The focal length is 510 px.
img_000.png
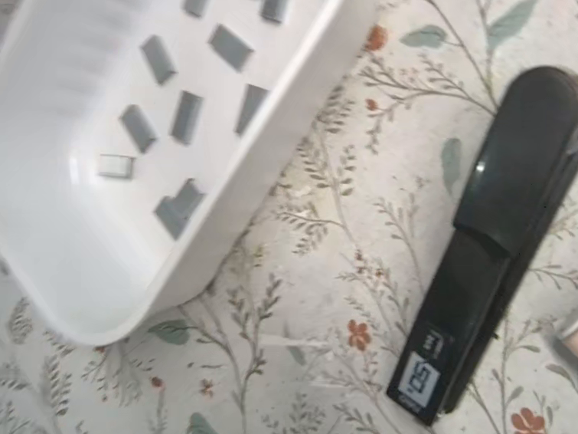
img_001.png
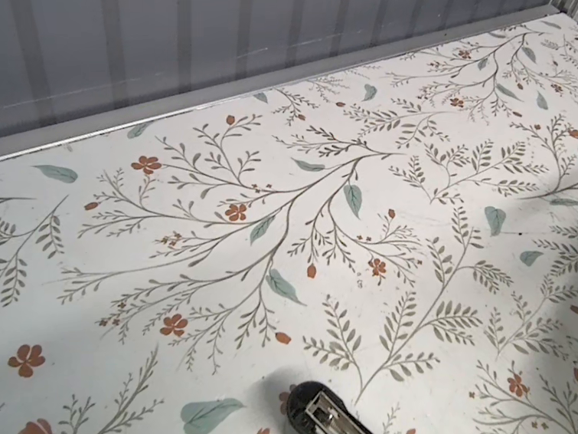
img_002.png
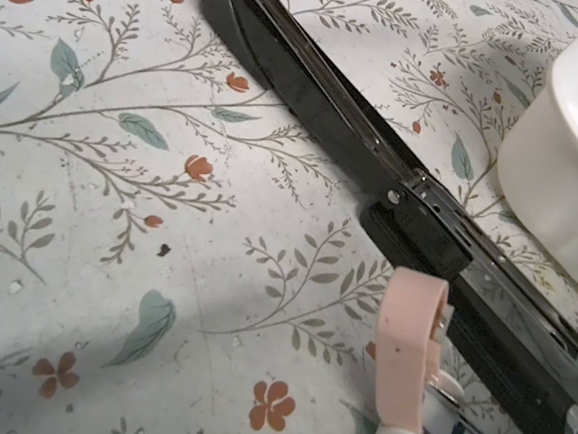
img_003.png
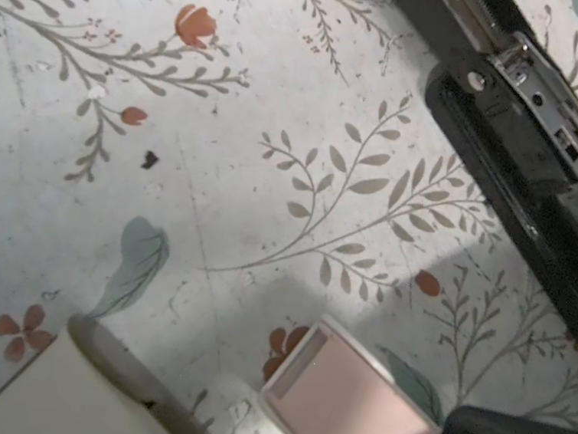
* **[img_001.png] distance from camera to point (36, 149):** 406 mm
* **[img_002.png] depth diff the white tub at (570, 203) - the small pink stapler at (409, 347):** 94 mm
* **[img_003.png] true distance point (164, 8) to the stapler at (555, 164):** 122 mm
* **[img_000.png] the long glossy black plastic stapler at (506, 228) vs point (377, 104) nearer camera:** the long glossy black plastic stapler at (506, 228)
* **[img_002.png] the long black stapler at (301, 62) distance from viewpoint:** 237 mm
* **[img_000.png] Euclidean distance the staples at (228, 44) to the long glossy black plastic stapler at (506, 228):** 189 mm
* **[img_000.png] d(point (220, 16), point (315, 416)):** 217 mm
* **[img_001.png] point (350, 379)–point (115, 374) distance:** 130 mm
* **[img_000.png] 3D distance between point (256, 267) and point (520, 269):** 146 mm
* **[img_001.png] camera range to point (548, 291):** 367 mm
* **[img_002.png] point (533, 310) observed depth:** 208 mm
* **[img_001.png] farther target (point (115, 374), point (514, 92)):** point (514, 92)
